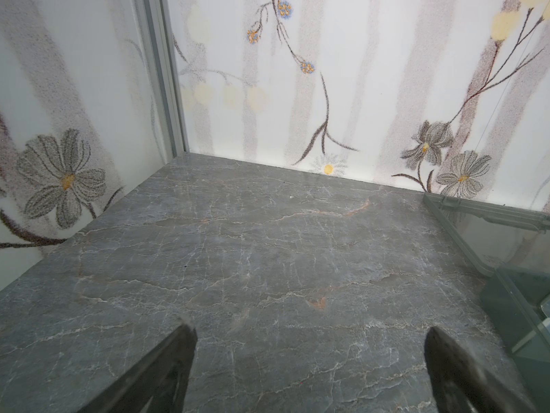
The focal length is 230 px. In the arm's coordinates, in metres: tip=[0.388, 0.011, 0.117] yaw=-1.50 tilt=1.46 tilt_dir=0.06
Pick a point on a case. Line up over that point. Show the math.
Case: at (507, 297)
Going straight down, the gripper lands: below the image
Gap right in the image ≈ 0.207 m
Gap up in the image ≈ 0.088 m
Image right, in the arm's axes = (cos(yaw), sin(yaw)) = (cos(-1.50), sin(-1.50)) = (0.071, -0.997)
Image up, in the arm's axes = (-sin(yaw), cos(yaw)) = (0.997, 0.071)
Move = gap right × image right + gap up × image up = 0.207 × (0.071, -0.997) + 0.088 × (0.997, 0.071) = (0.102, -0.200) m
Goal = tip + move = (0.388, 0.011) + (0.102, -0.200) = (0.490, -0.189) m
Distance to move = √(0.102² + (-0.200)²) = 0.225 m
Lined up to begin with (within 0.02 m)? 0.225 ≥ 0.02, so no
